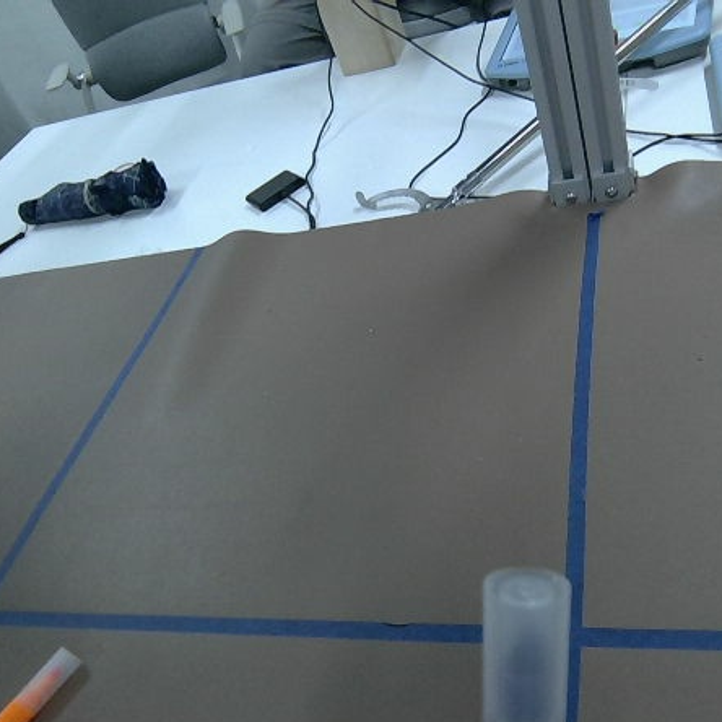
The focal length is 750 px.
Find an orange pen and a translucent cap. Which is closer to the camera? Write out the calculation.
Orange pen: at (25, 706), depth ≈ 40.1 cm
Translucent cap: at (524, 600), depth ≈ 15.0 cm
Comparison: 15.0 < 40.1
Closer: translucent cap
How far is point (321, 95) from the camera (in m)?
1.144
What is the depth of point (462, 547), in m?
0.423
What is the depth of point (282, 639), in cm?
40.2
